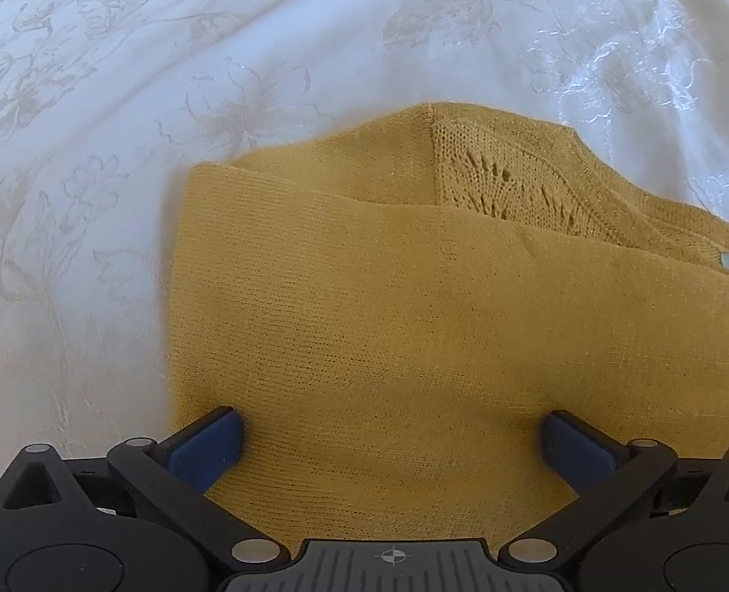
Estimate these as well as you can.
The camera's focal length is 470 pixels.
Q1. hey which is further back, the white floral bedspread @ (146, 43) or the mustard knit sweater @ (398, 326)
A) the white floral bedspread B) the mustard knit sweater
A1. A

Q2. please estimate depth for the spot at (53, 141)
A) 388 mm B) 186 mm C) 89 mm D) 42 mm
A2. B

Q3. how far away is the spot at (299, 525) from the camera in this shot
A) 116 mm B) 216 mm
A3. A

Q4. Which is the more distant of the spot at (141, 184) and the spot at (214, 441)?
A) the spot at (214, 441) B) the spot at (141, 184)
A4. B

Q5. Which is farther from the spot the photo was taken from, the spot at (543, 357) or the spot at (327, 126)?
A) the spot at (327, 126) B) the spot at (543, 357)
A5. A

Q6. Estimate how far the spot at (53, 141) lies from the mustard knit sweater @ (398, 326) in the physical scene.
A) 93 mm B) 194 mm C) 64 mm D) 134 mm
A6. B

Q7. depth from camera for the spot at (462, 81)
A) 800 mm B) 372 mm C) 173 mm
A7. C

